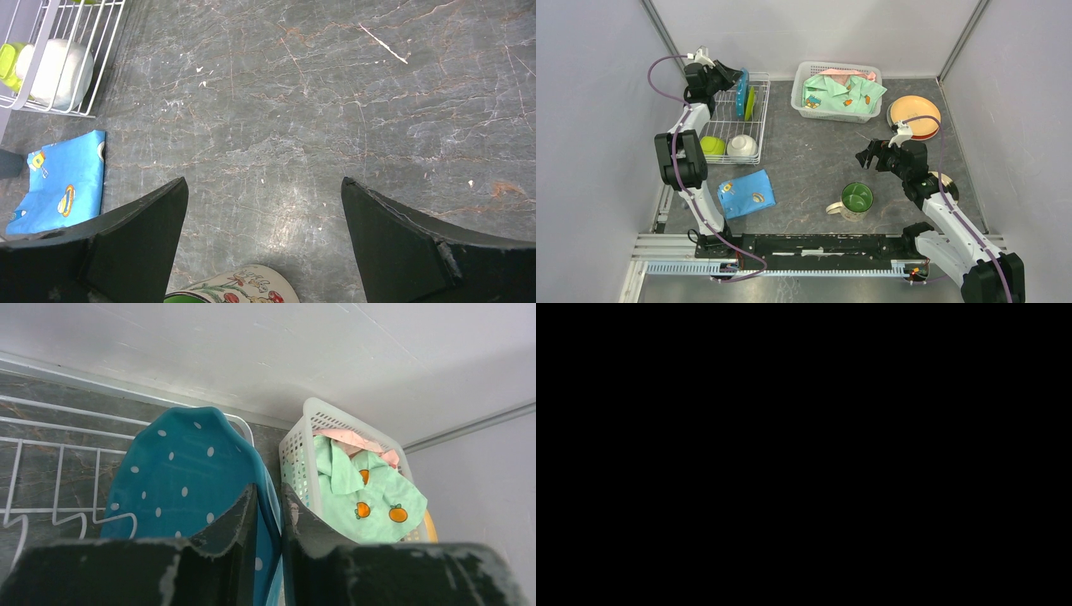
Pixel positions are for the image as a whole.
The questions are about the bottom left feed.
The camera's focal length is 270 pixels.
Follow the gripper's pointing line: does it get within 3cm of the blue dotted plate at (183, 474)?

no

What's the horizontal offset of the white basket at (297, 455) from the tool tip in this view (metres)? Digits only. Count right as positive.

0.042

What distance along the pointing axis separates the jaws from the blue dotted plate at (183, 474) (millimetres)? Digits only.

30

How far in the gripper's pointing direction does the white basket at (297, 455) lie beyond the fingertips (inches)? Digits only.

7.4

